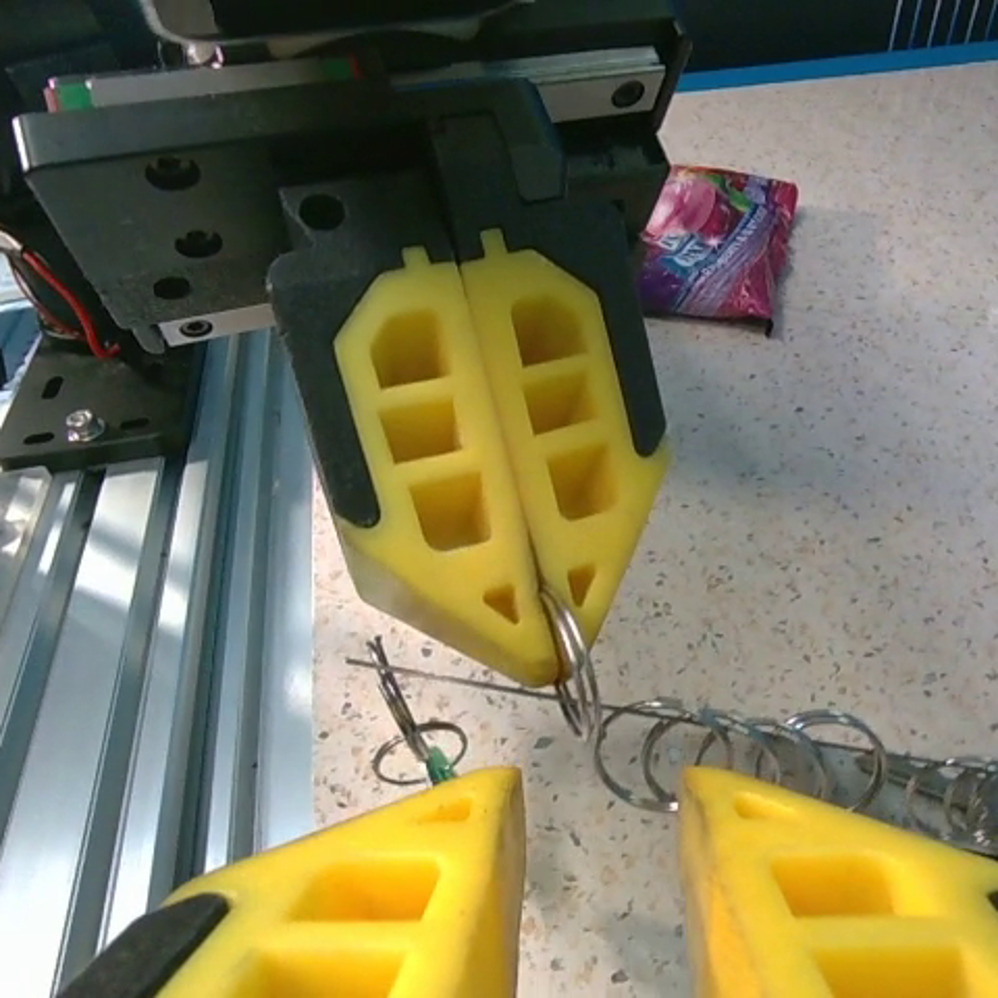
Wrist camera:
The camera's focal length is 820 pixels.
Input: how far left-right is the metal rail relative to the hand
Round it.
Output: Left by 14 cm.
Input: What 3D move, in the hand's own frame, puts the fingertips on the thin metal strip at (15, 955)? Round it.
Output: Left by 14 cm; down by 11 cm; forward by 5 cm.
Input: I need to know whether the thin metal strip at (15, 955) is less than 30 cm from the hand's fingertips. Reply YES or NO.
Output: YES.
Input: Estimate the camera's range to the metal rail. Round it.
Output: About 23 cm.
